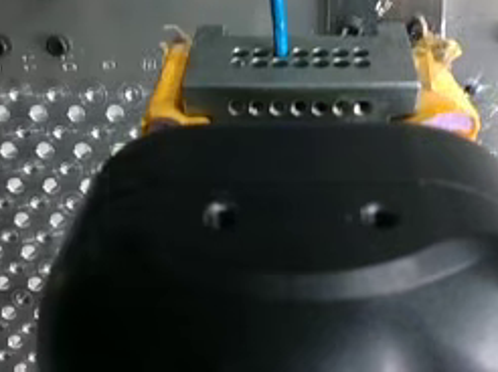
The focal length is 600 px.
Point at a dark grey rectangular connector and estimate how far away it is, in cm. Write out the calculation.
Location: (347, 77)
Opposite edges: (186, 75), (415, 72)
Size in pixels = sqrt((415 - 186)^2 + (75 - 72)^2) = 229 px
True size ≈ 4.7 cm
Distance from the camera = focal length * true size / size in pixels = 600 * 4.7 / 229 = 12.3 cm
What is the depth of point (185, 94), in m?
0.123
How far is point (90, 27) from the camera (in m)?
0.291
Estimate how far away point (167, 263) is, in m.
0.072
